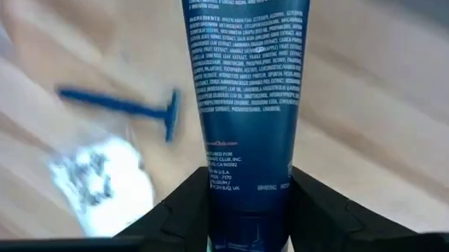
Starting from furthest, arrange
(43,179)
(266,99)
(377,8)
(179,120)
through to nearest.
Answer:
(43,179)
(179,120)
(377,8)
(266,99)

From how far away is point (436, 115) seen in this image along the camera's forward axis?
0.556 feet

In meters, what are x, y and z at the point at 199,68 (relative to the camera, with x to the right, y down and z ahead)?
(-0.007, -0.017, 0.084)

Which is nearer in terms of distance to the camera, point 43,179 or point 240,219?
point 240,219

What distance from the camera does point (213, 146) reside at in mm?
86

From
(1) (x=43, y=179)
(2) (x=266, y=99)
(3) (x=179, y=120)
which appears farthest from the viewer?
(1) (x=43, y=179)

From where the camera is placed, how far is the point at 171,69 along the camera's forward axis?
0.214 m

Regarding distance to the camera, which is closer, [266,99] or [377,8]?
[266,99]

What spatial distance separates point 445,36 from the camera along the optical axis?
0.543 feet

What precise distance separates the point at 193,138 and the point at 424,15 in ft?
0.553

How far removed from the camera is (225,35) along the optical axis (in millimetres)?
80

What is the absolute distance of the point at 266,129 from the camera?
83 mm

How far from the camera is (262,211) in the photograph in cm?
8.4

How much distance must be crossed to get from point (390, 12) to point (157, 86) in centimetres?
16.7

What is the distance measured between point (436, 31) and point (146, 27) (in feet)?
0.640

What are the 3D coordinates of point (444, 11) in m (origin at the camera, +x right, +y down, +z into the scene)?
(0.129, -0.067, 0.163)

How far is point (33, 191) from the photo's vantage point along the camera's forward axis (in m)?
0.259

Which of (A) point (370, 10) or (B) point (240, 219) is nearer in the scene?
(B) point (240, 219)

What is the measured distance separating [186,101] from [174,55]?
3.6 cm

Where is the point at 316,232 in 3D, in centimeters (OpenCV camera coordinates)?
(2.7, 3.1, 7.9)

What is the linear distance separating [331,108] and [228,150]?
12.5 centimetres

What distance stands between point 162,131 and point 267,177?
0.486 ft

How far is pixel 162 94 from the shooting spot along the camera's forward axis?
0.711 feet
